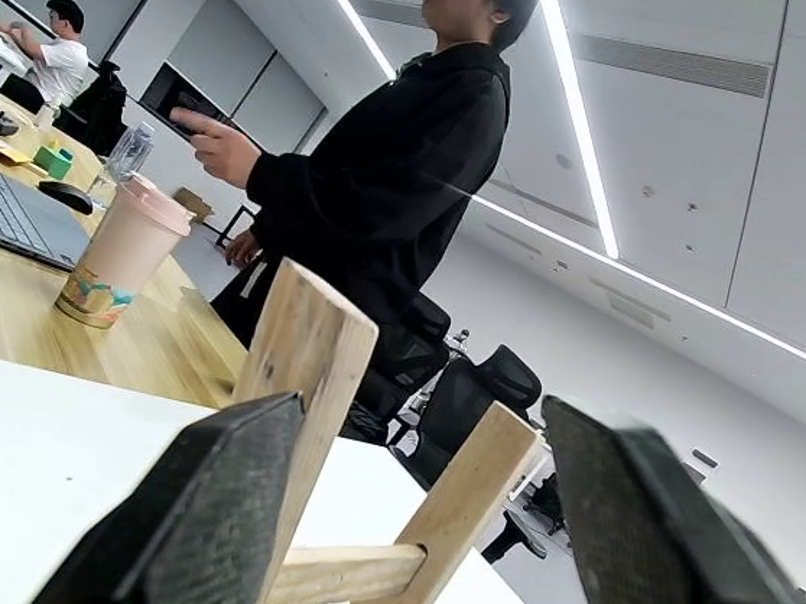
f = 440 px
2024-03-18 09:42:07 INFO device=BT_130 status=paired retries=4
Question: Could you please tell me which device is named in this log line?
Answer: BT_130

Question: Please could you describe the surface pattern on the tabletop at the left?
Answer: Light wood grain

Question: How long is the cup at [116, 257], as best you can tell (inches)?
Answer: 7.5 inches.

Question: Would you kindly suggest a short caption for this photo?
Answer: Tilted gripper view of an office

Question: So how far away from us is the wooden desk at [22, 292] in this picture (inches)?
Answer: 20.3 inches.

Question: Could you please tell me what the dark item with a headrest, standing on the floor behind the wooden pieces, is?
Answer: An office chair

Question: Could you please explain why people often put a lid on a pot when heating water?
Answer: A lid keeps the heat in, so the water boils faster and uses less energy.

